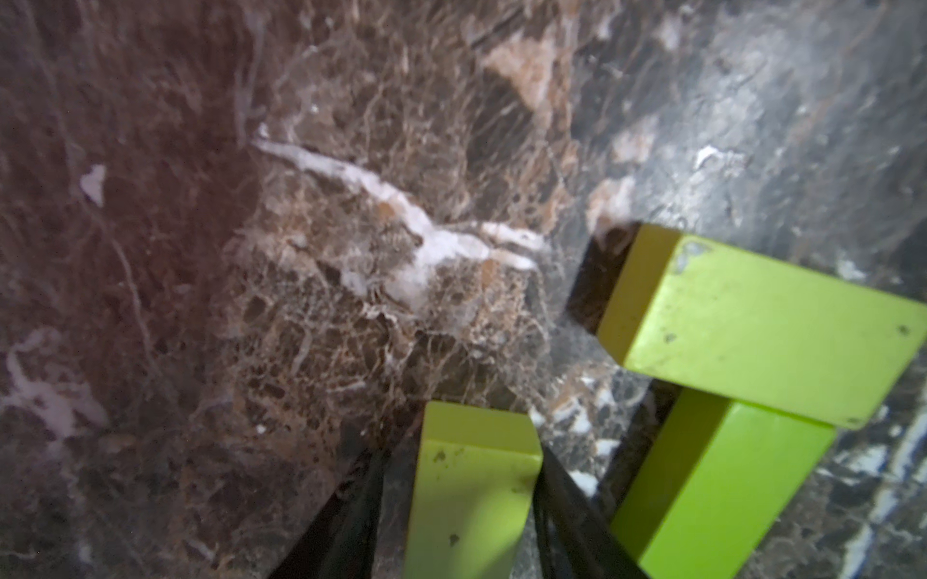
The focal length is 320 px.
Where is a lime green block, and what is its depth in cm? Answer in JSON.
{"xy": [470, 501], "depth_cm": 8.2}
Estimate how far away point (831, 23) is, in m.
0.066
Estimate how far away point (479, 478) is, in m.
0.080
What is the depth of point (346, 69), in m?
0.069
